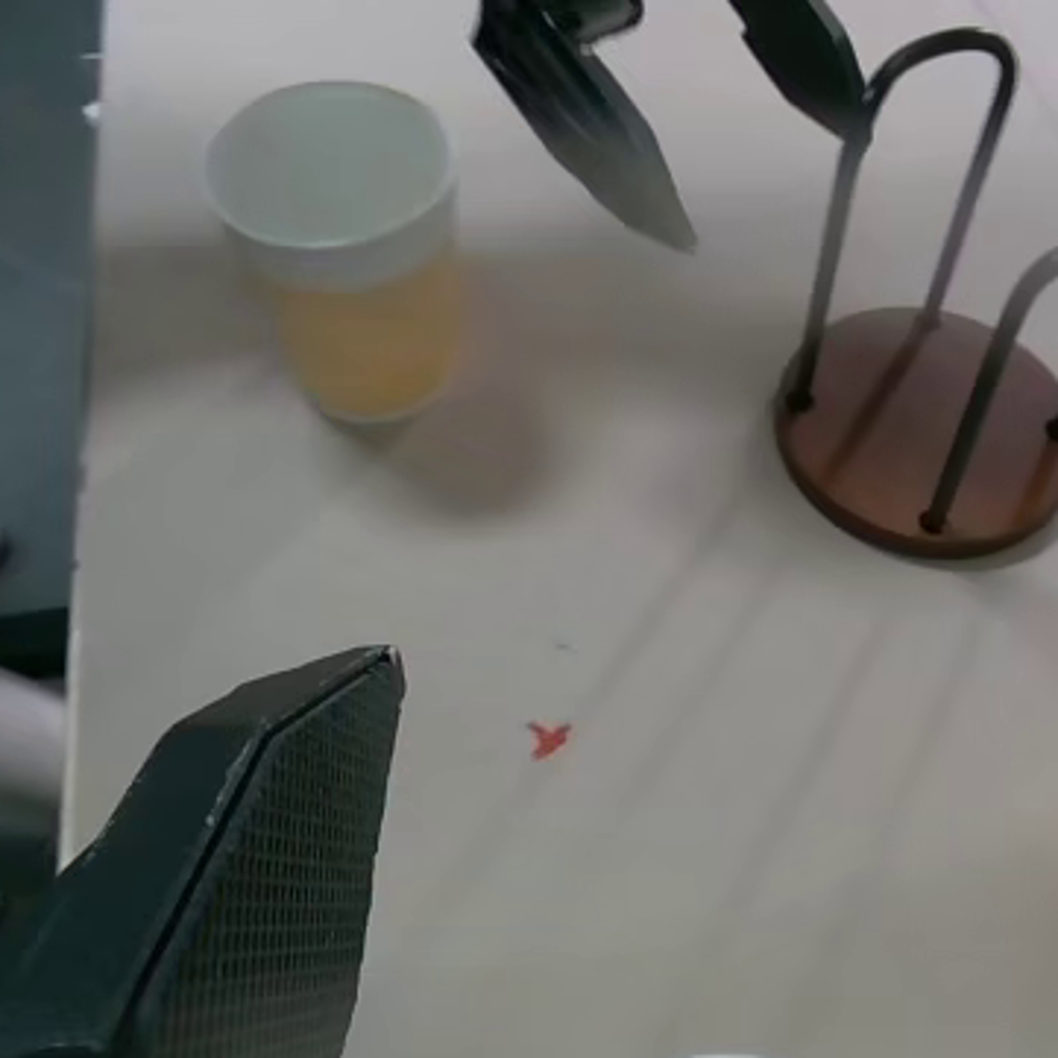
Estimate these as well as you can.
Give me the longest visible dimension of the cup seen at (x=332, y=171). I need it in millimeters. It's 102 millimeters long.
Grasp planning: width of the cup seen at (x=332, y=171), in millimeters? Something like 59 millimeters.
how far apart the cup seen at (x=332, y=171) and the holder seen at (x=933, y=449)
I need it in millimeters. My estimate is 214 millimeters.
